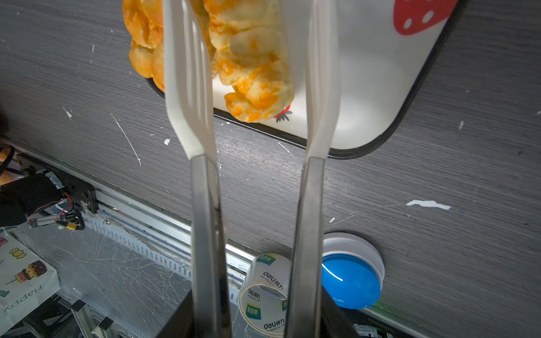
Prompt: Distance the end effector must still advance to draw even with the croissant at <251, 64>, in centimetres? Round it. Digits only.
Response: 10

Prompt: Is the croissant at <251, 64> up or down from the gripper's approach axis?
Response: up

